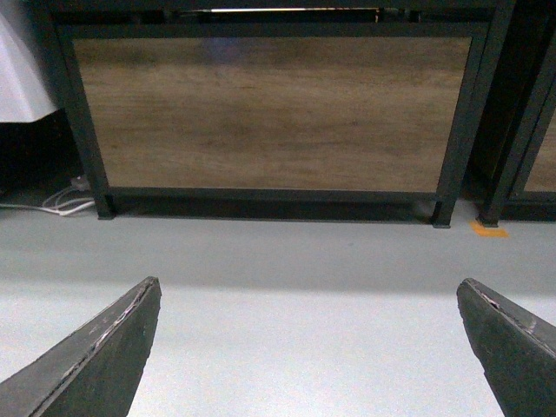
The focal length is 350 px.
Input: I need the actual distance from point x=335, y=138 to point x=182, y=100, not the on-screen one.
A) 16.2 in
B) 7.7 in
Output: A)
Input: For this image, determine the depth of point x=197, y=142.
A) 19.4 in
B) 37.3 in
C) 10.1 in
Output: B)
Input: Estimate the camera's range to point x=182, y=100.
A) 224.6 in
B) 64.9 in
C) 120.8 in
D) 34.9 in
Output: D)
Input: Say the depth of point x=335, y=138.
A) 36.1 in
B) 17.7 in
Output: A)
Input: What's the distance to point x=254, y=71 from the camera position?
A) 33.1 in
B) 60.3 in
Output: A)
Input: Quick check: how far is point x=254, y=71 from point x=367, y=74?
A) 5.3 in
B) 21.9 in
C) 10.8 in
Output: C)
